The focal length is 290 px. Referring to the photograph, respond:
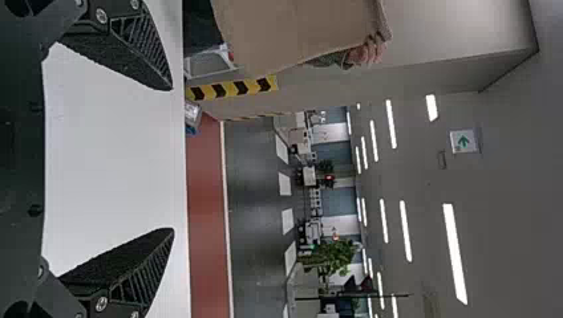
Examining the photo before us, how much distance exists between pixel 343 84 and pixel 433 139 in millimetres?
2454

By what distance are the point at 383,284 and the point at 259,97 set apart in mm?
9303

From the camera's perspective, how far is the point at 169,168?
582 mm

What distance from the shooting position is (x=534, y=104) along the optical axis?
2119mm

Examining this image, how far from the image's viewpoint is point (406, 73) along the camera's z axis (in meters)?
2.30

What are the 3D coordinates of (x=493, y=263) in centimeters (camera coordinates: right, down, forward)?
(208.9, 106.2, 287.5)

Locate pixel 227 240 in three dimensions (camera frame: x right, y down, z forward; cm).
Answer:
(-64.9, 92.6, 321.9)

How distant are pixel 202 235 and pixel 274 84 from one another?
151.3 centimetres

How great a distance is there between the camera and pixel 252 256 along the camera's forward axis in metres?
4.08

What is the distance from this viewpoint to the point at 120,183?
17.29 inches

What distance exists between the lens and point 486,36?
2086 millimetres

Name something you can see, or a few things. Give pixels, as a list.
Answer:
- towel (299,31)

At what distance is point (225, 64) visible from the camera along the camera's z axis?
7.672ft

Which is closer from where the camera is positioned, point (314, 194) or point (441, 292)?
point (441, 292)

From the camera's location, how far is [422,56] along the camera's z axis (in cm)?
213.9

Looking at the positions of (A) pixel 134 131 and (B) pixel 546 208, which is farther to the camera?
(B) pixel 546 208

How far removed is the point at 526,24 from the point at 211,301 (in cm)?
341.2

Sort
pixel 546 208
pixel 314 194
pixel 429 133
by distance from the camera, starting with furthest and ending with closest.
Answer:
pixel 314 194 → pixel 429 133 → pixel 546 208
